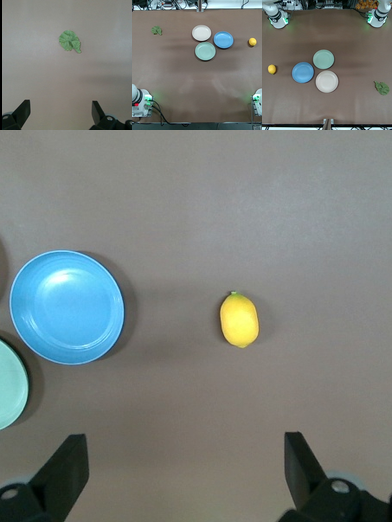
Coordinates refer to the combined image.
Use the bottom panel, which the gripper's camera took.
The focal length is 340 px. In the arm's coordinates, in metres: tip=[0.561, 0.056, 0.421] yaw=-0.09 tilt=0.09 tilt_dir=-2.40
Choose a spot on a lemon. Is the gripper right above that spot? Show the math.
Lemon: pixel (239, 321)
Going straight down, the gripper lands at: (215, 304)
Gap right in the picture ≈ 0.038 m
Gap up in the picture ≈ -0.017 m
Picture right, in the arm's axes = (cos(yaw), sin(yaw)) = (cos(-0.09), sin(-0.09)) = (0.996, -0.090)
Picture up, in the arm's axes = (-sin(yaw), cos(yaw)) = (0.090, 0.996)
Move = gap right · picture right + gap up · picture up = 0.038 · (0.996, -0.090) + (-0.017) · (0.090, 0.996) = (0.036, -0.020) m
Goal = tip + move = (0.561, 0.056) + (0.036, -0.020) = (0.597, 0.036) m
Length of the move = √(0.036² + (-0.020)²) = 0.041 m
Lined up (within 0.02 m)? 0.041 ≥ 0.02, so no
